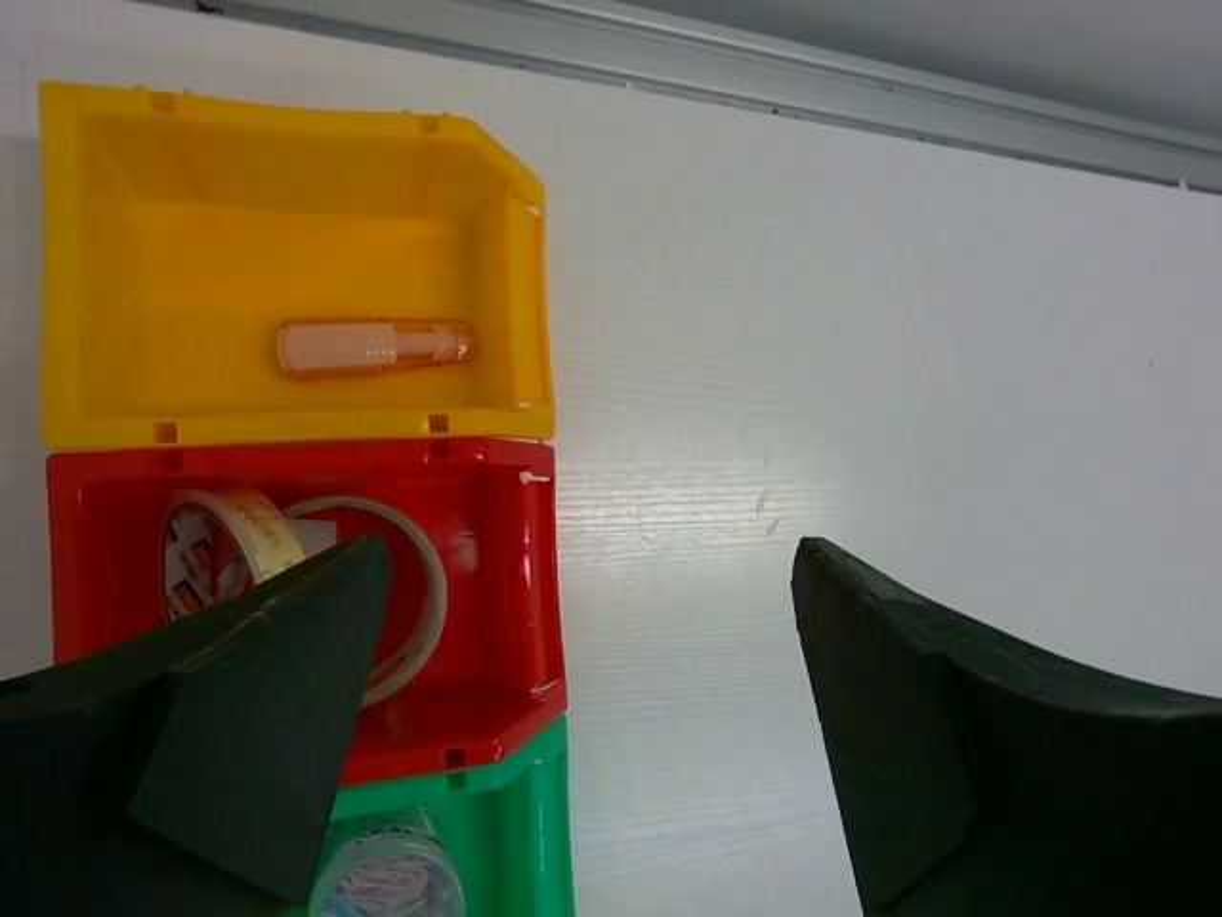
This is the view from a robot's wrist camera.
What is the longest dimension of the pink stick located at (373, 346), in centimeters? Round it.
around 8 centimeters
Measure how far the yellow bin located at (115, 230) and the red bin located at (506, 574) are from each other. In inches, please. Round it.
around 8 inches
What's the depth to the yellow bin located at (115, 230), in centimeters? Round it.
around 29 centimeters
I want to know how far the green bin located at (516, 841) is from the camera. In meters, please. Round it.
around 0.32 meters
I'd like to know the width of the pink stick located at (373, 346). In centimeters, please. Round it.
around 2 centimeters
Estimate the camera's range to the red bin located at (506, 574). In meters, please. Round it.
around 0.33 meters
